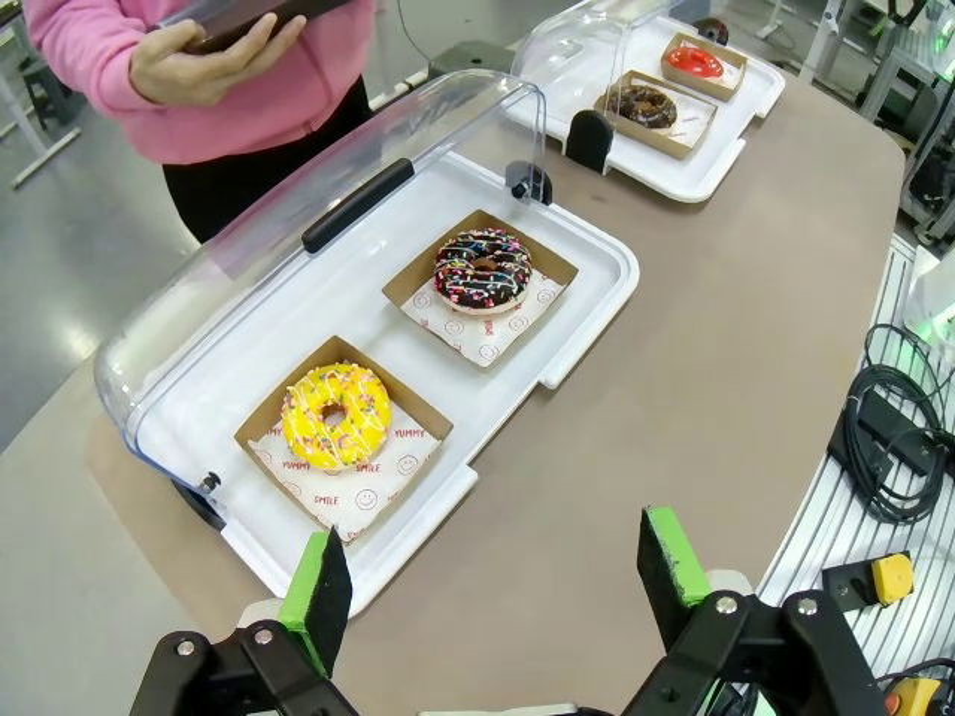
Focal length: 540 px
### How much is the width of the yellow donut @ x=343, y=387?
The yellow donut @ x=343, y=387: about 92 mm.

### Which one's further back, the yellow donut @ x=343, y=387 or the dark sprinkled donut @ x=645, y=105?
That's the dark sprinkled donut.

